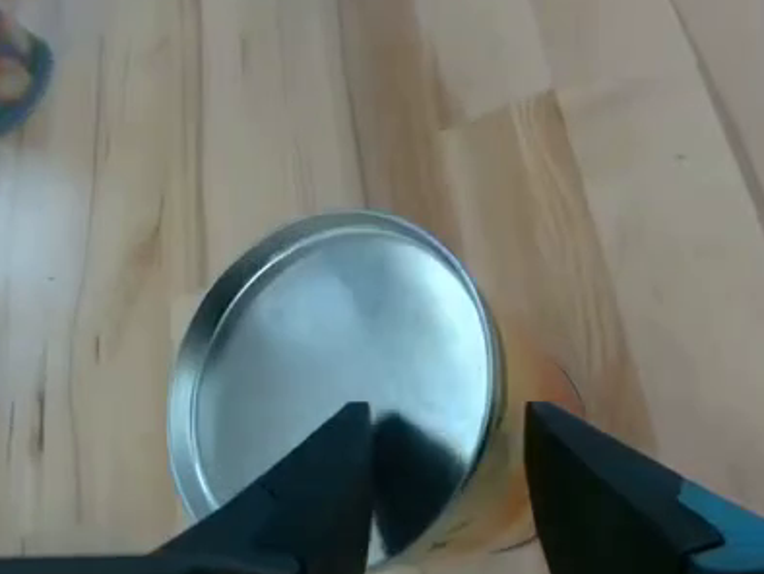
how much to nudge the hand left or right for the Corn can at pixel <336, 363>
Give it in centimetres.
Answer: 1.9 cm to the left.
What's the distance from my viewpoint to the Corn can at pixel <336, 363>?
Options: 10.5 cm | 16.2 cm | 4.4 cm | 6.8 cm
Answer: 10.5 cm
